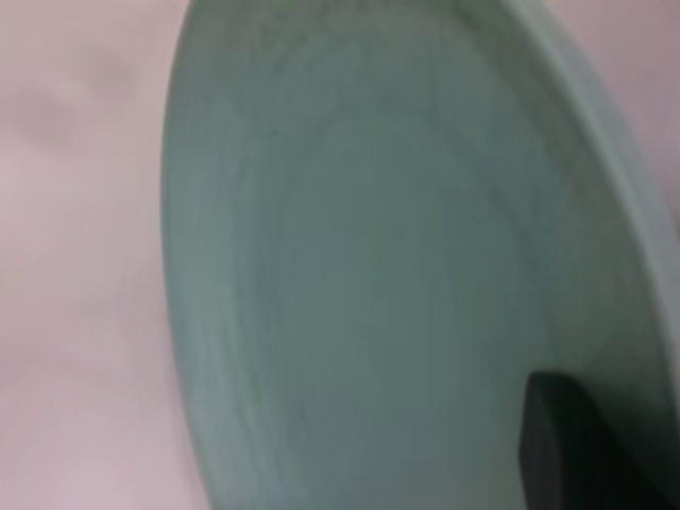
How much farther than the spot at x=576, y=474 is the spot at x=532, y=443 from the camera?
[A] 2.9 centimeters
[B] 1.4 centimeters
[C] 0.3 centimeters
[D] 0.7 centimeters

[A]

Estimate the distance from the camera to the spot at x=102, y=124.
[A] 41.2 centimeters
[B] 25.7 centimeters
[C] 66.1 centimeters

[A]

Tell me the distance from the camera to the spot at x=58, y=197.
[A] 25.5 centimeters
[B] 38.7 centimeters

[B]

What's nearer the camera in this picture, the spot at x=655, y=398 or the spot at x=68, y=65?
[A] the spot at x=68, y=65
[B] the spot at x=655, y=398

[B]

